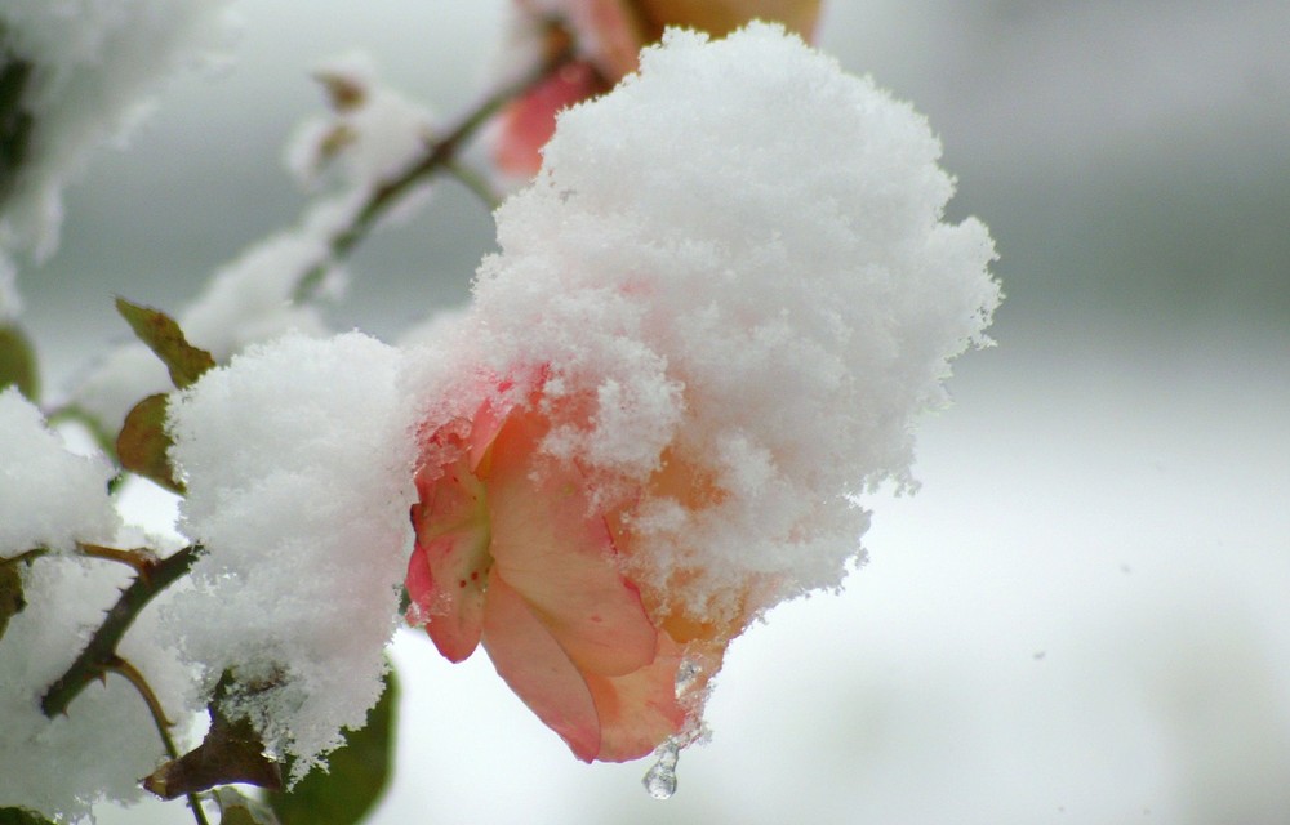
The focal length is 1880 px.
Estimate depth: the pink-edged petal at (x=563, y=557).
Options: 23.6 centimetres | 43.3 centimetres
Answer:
23.6 centimetres
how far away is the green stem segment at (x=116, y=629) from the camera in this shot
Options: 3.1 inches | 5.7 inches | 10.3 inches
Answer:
10.3 inches
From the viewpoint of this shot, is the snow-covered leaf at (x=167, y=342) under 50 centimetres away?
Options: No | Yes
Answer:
Yes
